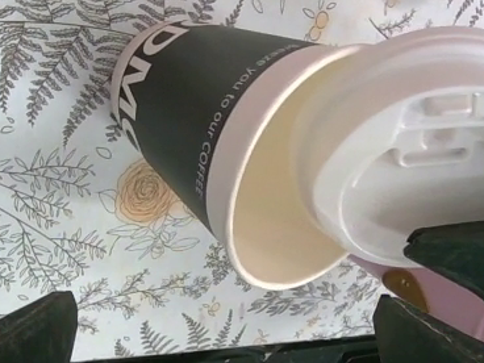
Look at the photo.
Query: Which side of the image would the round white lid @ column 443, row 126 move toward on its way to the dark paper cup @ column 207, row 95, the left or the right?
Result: left
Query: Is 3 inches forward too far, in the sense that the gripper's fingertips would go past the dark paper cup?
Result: yes
